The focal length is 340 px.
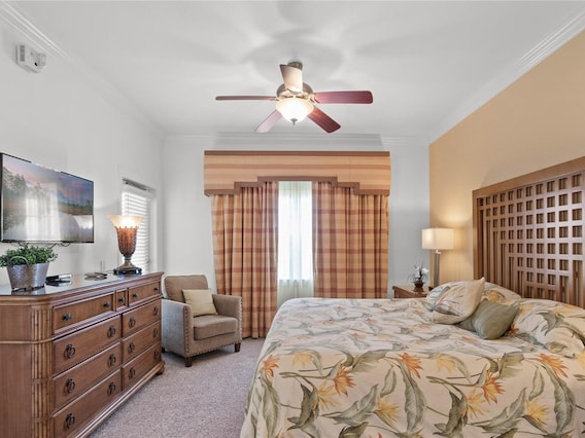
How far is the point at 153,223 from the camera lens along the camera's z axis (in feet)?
15.6

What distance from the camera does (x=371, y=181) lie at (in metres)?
4.90

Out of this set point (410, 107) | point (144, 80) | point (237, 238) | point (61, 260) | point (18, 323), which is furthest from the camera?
point (237, 238)

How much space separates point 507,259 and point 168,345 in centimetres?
355

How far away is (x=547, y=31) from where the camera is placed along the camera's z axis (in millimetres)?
2466

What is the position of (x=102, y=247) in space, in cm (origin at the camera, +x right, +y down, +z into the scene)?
(-185, 28, 340)

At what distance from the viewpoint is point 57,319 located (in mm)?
1964

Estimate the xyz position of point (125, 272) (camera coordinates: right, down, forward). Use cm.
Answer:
(-146, 47, 304)

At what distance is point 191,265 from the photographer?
498 centimetres

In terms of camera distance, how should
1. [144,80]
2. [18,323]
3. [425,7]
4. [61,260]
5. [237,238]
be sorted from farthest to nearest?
[237,238] > [144,80] > [61,260] > [425,7] > [18,323]

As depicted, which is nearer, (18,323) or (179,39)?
(18,323)

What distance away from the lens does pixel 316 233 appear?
16.1 ft

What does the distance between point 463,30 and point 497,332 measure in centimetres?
214

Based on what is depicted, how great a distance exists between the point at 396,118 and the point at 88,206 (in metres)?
3.52

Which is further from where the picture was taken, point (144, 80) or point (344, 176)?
point (344, 176)

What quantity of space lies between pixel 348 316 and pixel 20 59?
9.82ft

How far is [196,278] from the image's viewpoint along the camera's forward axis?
443 cm

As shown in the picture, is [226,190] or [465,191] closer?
[465,191]

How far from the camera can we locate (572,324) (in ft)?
6.27

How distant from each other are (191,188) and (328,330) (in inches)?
132

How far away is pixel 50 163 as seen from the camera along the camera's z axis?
2.70 m

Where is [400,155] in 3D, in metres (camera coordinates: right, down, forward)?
(1.59, -0.93, 5.03)

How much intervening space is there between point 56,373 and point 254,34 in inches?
100
